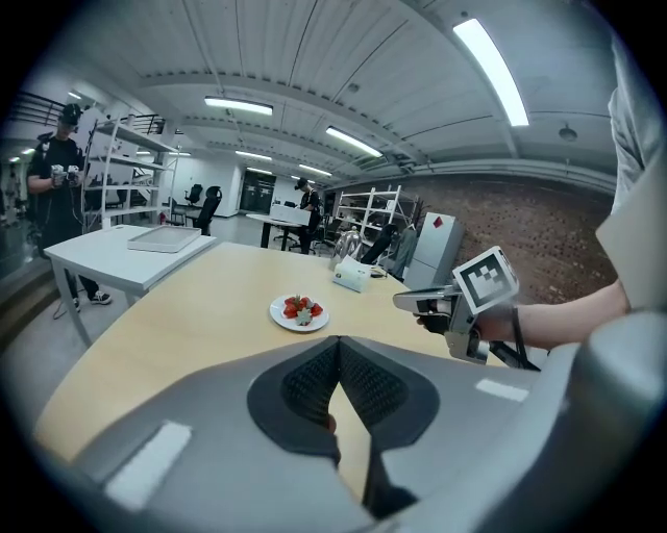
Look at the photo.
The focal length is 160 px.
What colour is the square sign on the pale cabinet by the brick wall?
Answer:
The sign is red.
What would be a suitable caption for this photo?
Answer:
A gripper's view of a table with a plate of strawberries in a large workshop-like office.
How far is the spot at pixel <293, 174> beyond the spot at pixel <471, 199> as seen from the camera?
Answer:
9.0 feet
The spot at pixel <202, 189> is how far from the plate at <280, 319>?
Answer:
22.2 feet
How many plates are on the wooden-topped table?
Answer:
There is one plate on the table.
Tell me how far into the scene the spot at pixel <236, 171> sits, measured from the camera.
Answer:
15.0 feet
